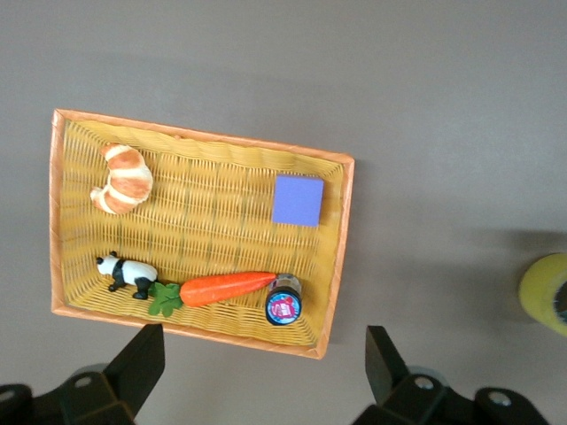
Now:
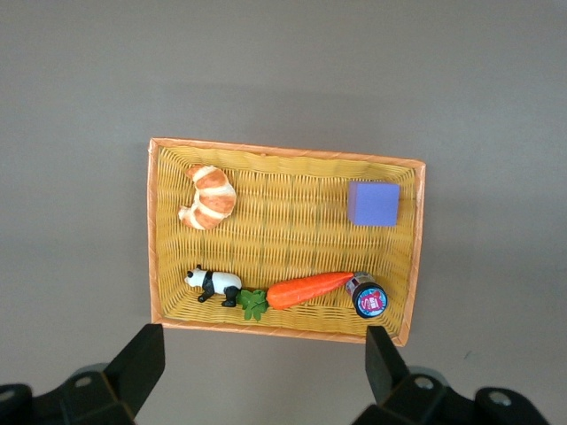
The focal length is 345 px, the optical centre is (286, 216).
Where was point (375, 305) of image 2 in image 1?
[286, 311]
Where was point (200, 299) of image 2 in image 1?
[110, 289]
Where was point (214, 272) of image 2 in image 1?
[128, 260]
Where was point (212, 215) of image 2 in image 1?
[122, 199]
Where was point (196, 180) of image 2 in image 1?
[108, 159]
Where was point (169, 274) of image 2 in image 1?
[78, 259]
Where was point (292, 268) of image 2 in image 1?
[214, 263]
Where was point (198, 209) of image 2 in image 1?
[108, 191]
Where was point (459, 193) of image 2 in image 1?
[401, 196]
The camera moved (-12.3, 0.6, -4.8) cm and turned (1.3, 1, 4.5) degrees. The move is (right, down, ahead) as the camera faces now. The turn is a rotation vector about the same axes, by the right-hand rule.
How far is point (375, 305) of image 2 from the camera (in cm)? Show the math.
Match in image 1: (286, 311)
Lens distortion: small
Without the rotation = (286, 311) rotated by (-1.3, -1, -4.5) degrees = (288, 319)
Shift in x = 288 - 375 = -87 px
Pixels from centre = 288 - 286 = 2 px
Depth = (focal length · move right - pixels from centre · move ahead) / shift = (345 · (-12.3) - 2 · (-4.8)) / (-87) = (-4243.5 - (-9.6)) / (-87) = -4233.9 / (-87) = 48.7 cm
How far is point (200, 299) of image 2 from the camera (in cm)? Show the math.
Match in image 1: (110, 289)
Lens distortion: small
Without the rotation = (110, 289) rotated by (-1.3, -1, -4.5) degrees = (108, 312)
Shift in x = 108 - 200 = -92 px
Pixels from centre = 108 - 286 = -178 px
Depth = (focal length · move right - pixels from centre · move ahead) / shift = (345 · (-12.3) - (-178) · (-4.8)) / (-92) = (-4243.5 - 854.4) / (-92) = -5097.9 / (-92) = 55.4 cm
